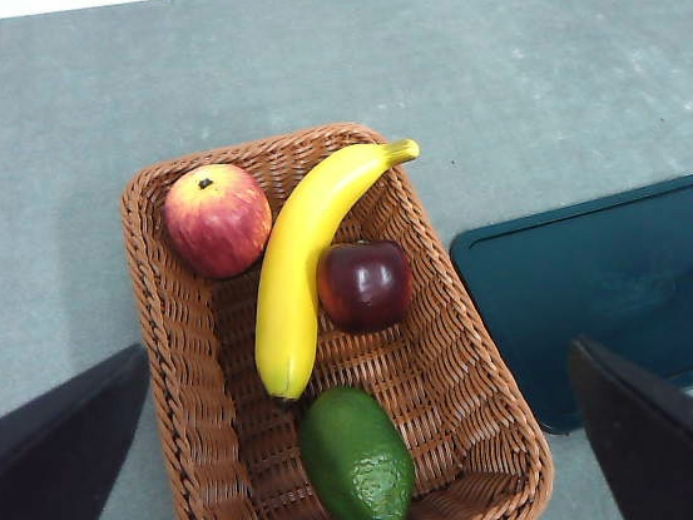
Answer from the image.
On screen, must the avocado move down or up to reach the banana?
A. up
B. down
Answer: A.
Against the dark tray seen at (615, 282), is the wicker basket seen at (149, 295) positioned right or left in this shot?
A. left
B. right
Answer: A.
Quick question: if the gripper goes left, does it move toward the red apple?
A. No
B. Yes
Answer: B.
